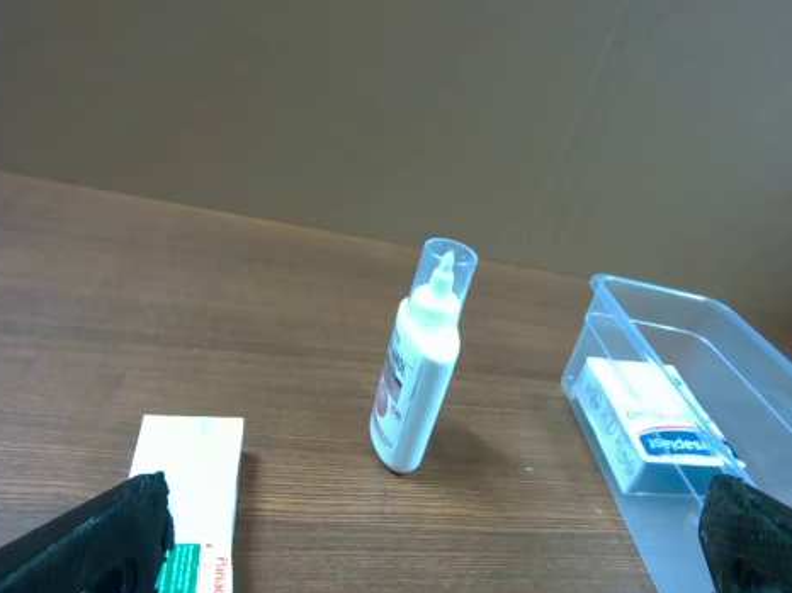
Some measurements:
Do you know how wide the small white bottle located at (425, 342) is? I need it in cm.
4 centimetres
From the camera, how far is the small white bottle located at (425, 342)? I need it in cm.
29 centimetres
